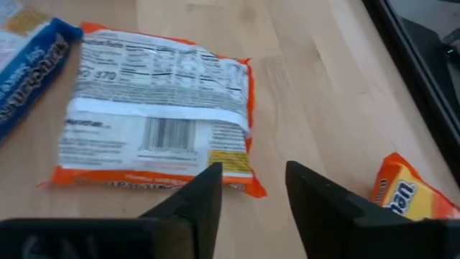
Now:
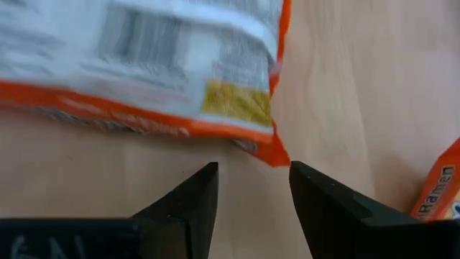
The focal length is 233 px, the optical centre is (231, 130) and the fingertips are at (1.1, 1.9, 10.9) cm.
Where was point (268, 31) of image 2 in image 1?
[240, 116]
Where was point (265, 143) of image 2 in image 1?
[249, 183]
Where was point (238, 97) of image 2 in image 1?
[227, 158]
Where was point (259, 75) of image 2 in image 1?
[238, 143]
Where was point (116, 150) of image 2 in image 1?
[154, 200]
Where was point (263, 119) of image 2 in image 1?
[245, 169]
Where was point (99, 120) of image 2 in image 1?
[146, 184]
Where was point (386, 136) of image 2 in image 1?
[339, 161]
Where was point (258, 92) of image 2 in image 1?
[239, 153]
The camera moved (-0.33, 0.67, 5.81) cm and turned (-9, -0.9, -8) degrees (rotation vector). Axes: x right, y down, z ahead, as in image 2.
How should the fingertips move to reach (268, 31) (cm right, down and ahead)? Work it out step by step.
Same point in image 1: (240, 116)
Lens distortion: small
Corrected for the turn = (240, 116) rotated by (9, 0.9, 8) degrees = (248, 80)
Shift in y = 80 - 31 = 49 px
Pixels from centre = 80 - 130 = -50 px
Depth = (focal length * move down - pixels from centre * move ahead) / shift = (233 * 0.67 - (-50) * 5.81) / 49 = (156.11 - (-290.5)) / 49 = 446.61 / 49 = 9.1 cm
Right of the camera = (x - centre x) * depth / focal length = (268 - 231) * 9.1 / 233 = 1.4 cm
Down from the camera = (y - centre y) * depth / focal length = (31 - 130) * 9.1 / 233 = -3.9 cm
Offset = (right, down, depth) - fingertips = (1.4, -3.9, 9.1) - (1.1, 1.9, 10.9) = (0.3, -5.8, -1.8) cm
Would closing now pinch that exact spot? no
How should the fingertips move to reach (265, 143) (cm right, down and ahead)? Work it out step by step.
Same point in image 1: (249, 183)
Lens distortion: small
Corrected for the turn = (249, 183) rotated by (9, 0.9, 8) degrees = (247, 148)
Shift in x = 247 - 265 = -18 px
Pixels from centre = 247 - 231 = 16 px
Depth = (focal length * move right - pixels from centre * move ahead) / shift = (233 * (-0.33) - 16 * 5.81) / (-18) = (-76.89 - 92.96) / (-18) = -169.85 / (-18) = 9.4 cm
Right of the camera = (x - centre x) * depth / focal length = (265 - 231) * 9.4 / 233 = 1.4 cm
Down from the camera = (y - centre y) * depth / focal length = (143 - 130) * 9.4 / 233 = 0.5 cm
Offset = (right, down, depth) - fingertips = (1.4, 0.5, 9.4) - (1.1, 1.9, 10.9) = (0.3, -1.4, -1.5) cm
Would closing now pinch that exact spot? maybe
